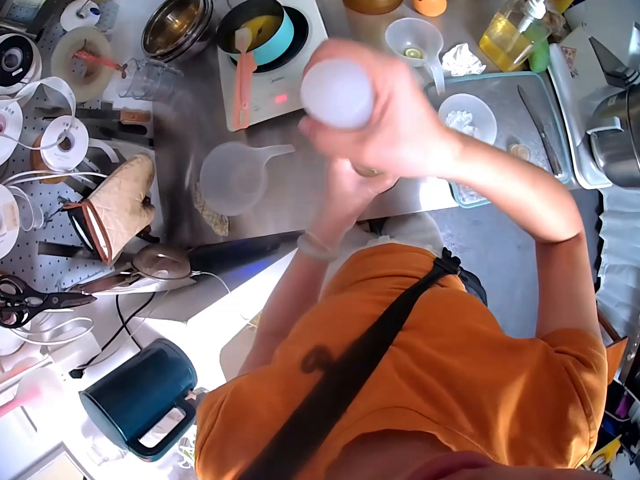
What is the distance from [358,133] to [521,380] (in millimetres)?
214

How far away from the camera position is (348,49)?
12.3 cm

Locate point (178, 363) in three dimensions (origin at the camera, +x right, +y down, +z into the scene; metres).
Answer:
(-0.293, 0.260, 0.471)

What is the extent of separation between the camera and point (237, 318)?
63.2 centimetres

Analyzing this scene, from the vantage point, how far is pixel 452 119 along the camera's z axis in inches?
18.69

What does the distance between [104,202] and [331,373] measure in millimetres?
463

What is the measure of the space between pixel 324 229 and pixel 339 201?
0.043 meters

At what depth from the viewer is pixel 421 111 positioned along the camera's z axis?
0.144 m

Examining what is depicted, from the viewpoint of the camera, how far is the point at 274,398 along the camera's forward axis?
0.652ft

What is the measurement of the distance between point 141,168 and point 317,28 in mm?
494

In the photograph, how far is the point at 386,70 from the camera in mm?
126

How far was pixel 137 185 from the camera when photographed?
44.9 cm

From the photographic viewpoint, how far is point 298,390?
0.201 meters

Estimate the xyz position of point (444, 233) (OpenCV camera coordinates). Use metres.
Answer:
(0.633, -0.032, 1.288)

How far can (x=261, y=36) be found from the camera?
0.508 metres

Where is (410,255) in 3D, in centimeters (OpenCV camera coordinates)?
(14.6, 2.5, 42.2)
